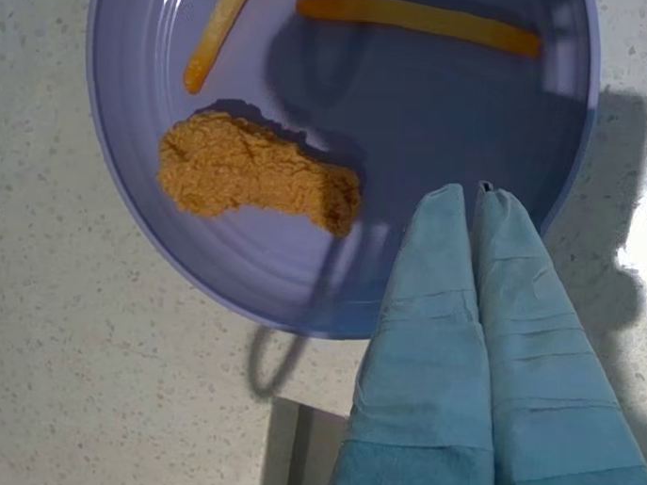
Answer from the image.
1. How far is the spot at pixel (185, 260) from where the picture was taken?
[A] 27 cm [B] 50 cm [C] 14 cm [D] 94 cm
[A]
2. How far away does the spot at pixel (367, 56) sit from the point where this was shot?
[A] 37 cm [B] 24 cm
[B]
3. Quick one: depth of the spot at pixel (327, 428)?
[A] 79 cm [B] 48 cm [C] 18 cm [D] 29 cm
[D]
4. please estimate depth for the spot at pixel (104, 460)
[A] 34 cm [B] 59 cm
[A]
5. I'd like the distance from the camera to the spot at pixel (81, 88).
[A] 29 cm [B] 18 cm
[A]
